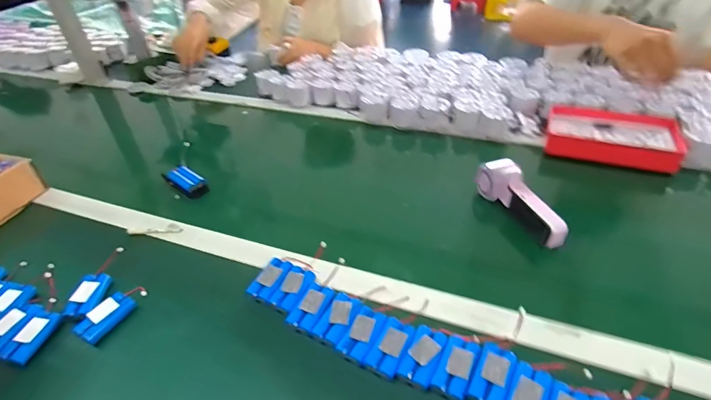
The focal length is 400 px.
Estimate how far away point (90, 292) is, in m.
0.545
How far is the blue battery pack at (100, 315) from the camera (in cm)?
52.0
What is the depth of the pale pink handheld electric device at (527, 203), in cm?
61.6
